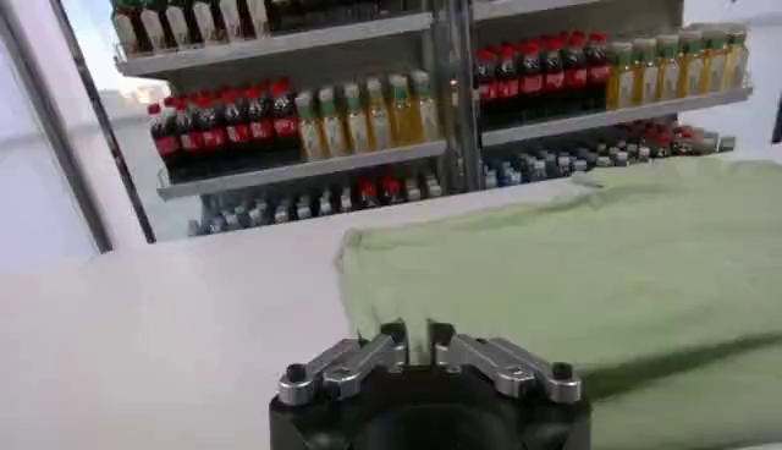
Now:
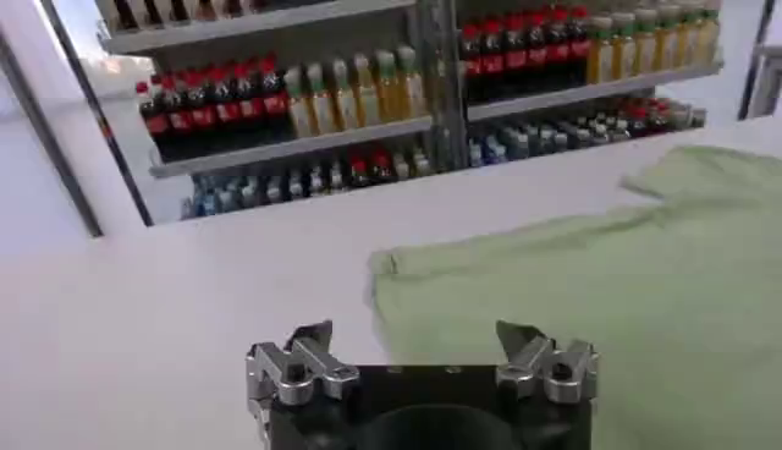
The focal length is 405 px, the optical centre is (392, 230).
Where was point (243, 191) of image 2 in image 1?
[251, 214]
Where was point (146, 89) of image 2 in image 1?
[158, 111]
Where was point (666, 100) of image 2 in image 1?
[691, 128]
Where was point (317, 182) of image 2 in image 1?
[326, 206]
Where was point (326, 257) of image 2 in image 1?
[316, 285]
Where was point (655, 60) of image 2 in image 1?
[679, 86]
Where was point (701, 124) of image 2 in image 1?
[730, 149]
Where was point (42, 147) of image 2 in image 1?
[60, 167]
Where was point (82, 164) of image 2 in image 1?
[97, 185]
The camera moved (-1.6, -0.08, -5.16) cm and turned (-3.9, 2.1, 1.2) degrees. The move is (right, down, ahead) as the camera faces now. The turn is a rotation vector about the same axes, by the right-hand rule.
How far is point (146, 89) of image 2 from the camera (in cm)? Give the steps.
In image 1: (158, 111)
Lens distortion: small
With the camera's turn undone = (158, 111) rotated by (3.9, -2.1, -1.2) degrees = (129, 83)
Parallax in x = 129 - 146 = -17 px
Pixels from centre = 129 - 392 = -263 px
Depth = (focal length * move right - pixels from centre * move ahead) / parallax = (405 * (-1.6) - (-263) * (-5.16)) / (-17) = (-648 - 1357.08) / (-17) = -2005.08 / (-17) = 117.9 cm
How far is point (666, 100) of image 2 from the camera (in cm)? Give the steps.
In image 1: (691, 128)
Lens distortion: small
With the camera's turn undone = (691, 128) rotated by (3.9, -2.1, -1.2) degrees = (672, 95)
Parallax in x = 672 - 666 = 6 px, too small to triangulate
Depth by eye ~ 149.2 cm
